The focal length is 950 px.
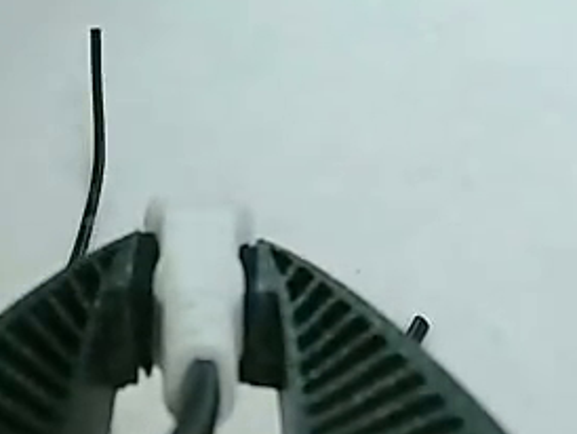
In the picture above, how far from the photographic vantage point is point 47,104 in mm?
370

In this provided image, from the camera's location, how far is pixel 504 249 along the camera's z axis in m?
0.29

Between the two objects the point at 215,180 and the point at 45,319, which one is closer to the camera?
the point at 45,319

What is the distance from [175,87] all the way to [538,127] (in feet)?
0.44

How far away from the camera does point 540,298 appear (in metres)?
0.27

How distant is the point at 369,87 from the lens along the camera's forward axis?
1.119 feet

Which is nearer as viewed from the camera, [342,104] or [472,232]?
[472,232]

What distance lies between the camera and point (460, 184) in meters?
0.30

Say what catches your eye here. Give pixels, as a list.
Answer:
- white plug (192, 302)

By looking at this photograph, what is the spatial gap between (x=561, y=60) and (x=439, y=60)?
0.04m

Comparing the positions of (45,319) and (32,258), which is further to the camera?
(32,258)

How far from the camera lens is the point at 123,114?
0.36 meters

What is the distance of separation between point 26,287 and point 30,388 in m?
0.22

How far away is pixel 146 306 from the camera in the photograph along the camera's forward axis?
122 millimetres

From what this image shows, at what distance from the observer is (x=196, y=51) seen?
0.37 metres

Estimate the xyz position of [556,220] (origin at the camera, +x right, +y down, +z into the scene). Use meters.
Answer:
(0.080, 0.001, 0.289)

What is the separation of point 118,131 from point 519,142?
0.472 ft

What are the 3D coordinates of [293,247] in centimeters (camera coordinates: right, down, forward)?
(0.2, 0.9, 30.0)
